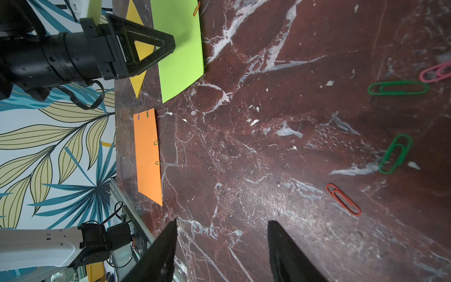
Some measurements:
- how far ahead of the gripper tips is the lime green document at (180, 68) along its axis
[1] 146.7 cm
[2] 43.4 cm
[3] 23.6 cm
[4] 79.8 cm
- 3
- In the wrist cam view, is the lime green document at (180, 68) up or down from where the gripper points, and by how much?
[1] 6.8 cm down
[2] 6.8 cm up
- 2
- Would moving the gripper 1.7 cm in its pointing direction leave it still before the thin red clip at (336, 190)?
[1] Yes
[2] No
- 1
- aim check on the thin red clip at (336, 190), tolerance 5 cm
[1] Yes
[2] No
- 2
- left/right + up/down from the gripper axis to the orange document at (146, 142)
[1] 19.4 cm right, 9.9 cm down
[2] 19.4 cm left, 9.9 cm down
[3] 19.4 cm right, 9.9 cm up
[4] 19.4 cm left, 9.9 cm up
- 2
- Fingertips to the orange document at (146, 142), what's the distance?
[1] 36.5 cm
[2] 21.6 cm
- 1
